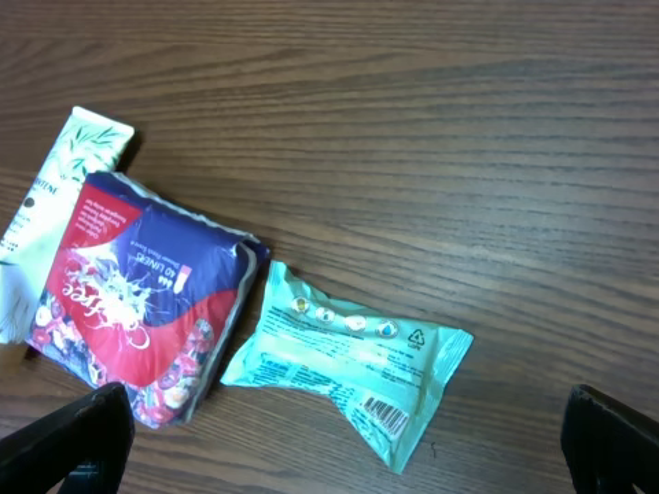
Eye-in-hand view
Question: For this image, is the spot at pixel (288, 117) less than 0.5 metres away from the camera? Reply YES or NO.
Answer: YES

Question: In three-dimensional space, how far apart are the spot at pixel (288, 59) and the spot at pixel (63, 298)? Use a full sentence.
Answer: In the real scene, the spot at pixel (288, 59) and the spot at pixel (63, 298) are separated by 0.22 metres, point to point.

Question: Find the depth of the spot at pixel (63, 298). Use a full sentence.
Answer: The estimated depth of the spot at pixel (63, 298) from the camera is 0.29 metres.

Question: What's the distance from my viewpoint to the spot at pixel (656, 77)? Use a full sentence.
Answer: The distance between the lens and the spot at pixel (656, 77) is 0.24 metres.

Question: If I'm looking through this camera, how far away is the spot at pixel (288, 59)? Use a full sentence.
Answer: From where the picture was taken, the spot at pixel (288, 59) is about 0.32 metres away.

